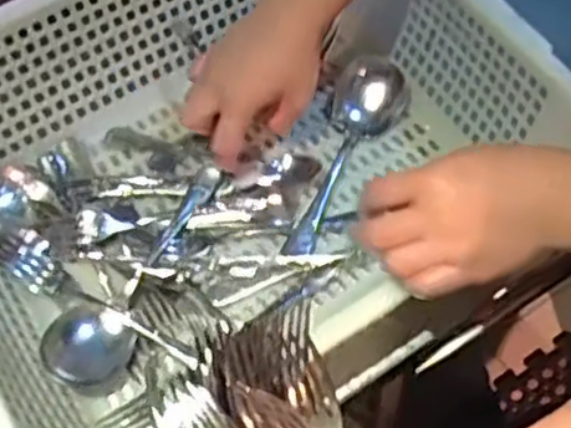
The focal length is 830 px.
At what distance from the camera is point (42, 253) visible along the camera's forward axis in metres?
0.631

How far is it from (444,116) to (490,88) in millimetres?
66

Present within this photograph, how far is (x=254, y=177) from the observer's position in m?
0.661

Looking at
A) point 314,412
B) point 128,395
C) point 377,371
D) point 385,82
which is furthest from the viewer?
point 385,82

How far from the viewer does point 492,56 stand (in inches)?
23.86

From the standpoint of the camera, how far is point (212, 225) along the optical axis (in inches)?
25.48

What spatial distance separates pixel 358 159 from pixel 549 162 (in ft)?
0.759

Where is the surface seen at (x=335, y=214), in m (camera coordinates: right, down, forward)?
(0.040, 0.000, 0.651)

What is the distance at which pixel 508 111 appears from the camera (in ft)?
2.016

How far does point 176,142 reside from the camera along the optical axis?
69.1 cm

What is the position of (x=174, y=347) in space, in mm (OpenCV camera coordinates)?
(-78, 94, 602)

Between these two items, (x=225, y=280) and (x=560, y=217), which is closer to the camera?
(x=560, y=217)

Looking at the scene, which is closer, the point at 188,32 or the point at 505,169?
the point at 505,169

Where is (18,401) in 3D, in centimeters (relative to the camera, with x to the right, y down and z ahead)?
(-15.7, 10.9, 50.9)

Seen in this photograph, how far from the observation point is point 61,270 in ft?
2.067

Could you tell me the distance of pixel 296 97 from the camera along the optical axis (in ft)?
2.112

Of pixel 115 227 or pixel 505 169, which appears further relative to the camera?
pixel 115 227

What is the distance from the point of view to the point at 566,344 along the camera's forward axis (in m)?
1.401

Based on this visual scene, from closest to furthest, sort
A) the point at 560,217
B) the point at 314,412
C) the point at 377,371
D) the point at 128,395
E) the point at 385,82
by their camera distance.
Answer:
the point at 314,412
the point at 560,217
the point at 377,371
the point at 128,395
the point at 385,82

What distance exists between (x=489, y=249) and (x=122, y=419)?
0.279m

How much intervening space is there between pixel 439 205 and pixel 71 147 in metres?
0.357

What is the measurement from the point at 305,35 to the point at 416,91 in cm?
12.2

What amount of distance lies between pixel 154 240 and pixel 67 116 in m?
0.135
